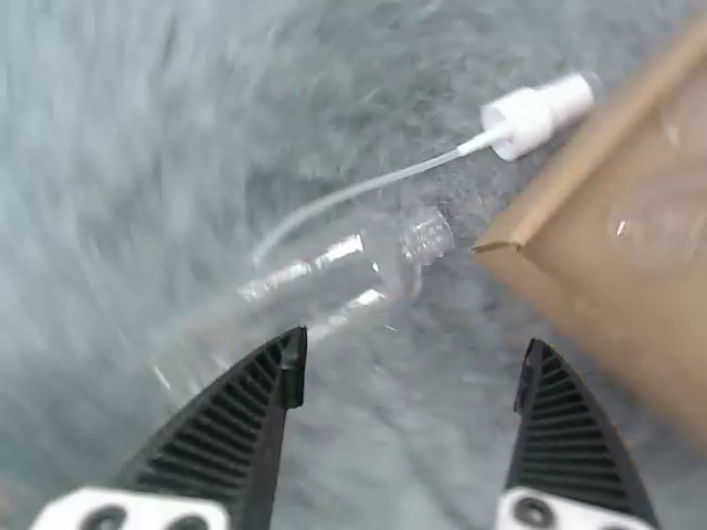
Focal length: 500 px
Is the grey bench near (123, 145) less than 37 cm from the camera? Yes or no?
yes
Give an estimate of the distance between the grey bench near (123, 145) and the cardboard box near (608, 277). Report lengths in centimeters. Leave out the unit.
21.3
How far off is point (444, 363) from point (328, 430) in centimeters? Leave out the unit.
5.5
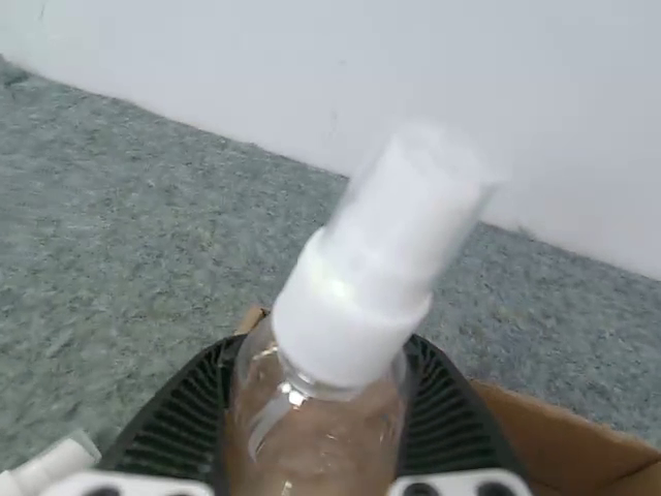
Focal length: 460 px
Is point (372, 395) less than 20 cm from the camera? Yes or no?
yes
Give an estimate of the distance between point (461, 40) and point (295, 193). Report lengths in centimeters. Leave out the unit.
18.0
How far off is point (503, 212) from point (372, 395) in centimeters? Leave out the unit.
36.5
